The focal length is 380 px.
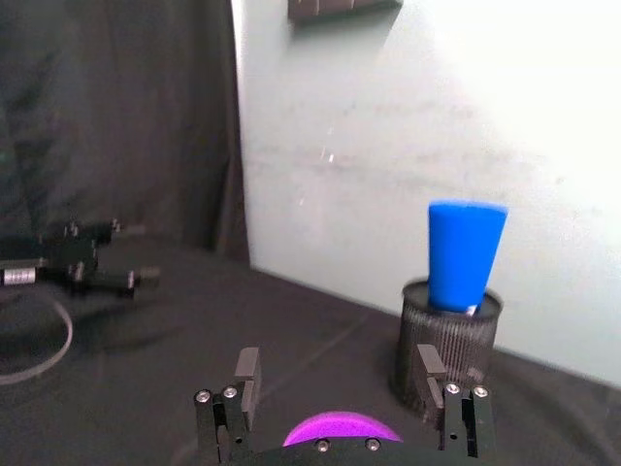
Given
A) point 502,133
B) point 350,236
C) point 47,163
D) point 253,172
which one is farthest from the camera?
point 253,172

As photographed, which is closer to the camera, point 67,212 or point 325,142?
point 67,212

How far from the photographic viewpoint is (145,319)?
475 millimetres

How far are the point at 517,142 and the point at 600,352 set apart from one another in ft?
1.189

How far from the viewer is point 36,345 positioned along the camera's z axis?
40.3cm

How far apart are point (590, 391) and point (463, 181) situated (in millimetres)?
411

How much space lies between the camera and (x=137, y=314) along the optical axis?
489 mm

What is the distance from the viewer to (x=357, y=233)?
0.861 metres

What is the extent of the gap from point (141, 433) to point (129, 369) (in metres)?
0.094

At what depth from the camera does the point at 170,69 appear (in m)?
0.834

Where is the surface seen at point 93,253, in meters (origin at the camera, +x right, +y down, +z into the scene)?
(-0.205, 0.019, 0.359)

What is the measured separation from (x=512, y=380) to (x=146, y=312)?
432 millimetres

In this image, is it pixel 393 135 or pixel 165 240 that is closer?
pixel 393 135

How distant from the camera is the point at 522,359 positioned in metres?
0.414

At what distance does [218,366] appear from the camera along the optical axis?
0.385 meters

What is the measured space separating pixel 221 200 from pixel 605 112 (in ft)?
2.641

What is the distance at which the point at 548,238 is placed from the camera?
0.621m

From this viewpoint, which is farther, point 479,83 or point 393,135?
point 393,135

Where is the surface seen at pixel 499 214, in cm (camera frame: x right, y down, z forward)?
(15.1, -1.6, 30.3)

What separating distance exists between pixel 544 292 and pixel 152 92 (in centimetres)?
85.4

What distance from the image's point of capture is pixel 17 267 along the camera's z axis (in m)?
0.326

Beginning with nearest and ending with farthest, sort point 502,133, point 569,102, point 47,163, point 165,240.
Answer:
point 569,102 → point 502,133 → point 47,163 → point 165,240

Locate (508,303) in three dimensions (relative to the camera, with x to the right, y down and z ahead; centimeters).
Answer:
(35.6, 12.5, 68.0)
